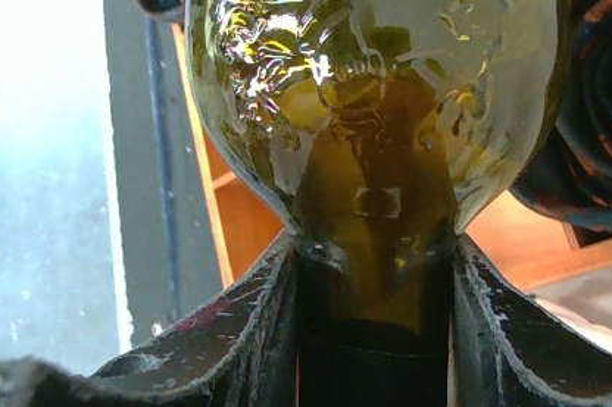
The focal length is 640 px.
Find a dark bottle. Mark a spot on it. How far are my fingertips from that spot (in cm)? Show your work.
Where the fingertips would meet: at (380, 245), depth ≈ 14.9 cm
Dark bottle: at (377, 24), depth ≈ 9.5 cm
Ahead = object depth - fingertip depth = 9.5 - 14.9 = -5.4 cm
Right of the fingertips ≈ 0.1 cm
Down from the fingertips ≈ -4.0 cm
Distance = √(ahead² + right² + down²) = √((-5.4)² + 0.1² + (-4.0)²) = 6.7 cm
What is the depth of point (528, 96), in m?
0.106
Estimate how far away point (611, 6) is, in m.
0.195
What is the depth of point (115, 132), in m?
0.448
